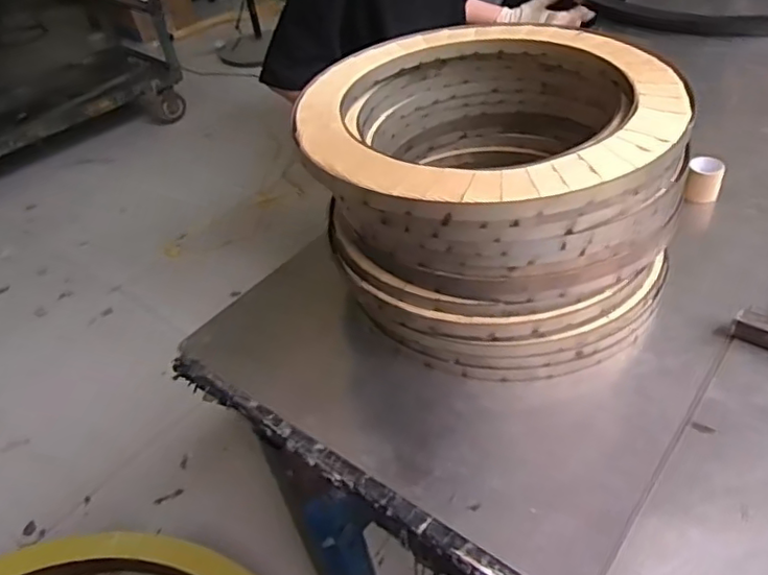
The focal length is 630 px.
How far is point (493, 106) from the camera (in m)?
0.513
